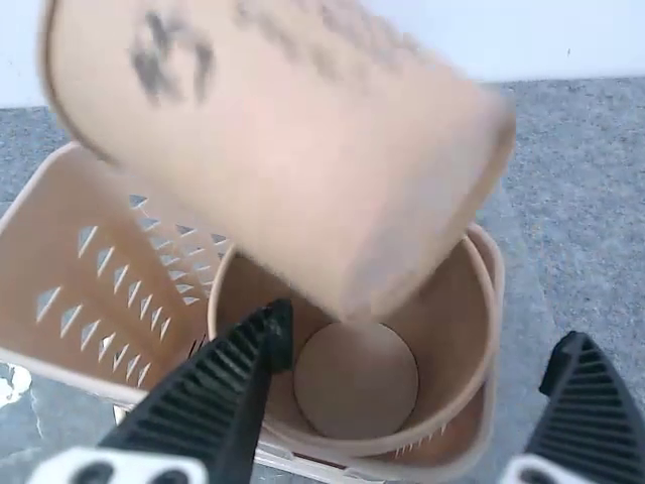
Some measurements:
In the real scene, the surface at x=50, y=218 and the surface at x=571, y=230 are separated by thirty-three centimetres, point to point.
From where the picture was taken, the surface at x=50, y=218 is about sixteen centimetres away.
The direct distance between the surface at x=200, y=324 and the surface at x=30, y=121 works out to twenty-four centimetres.
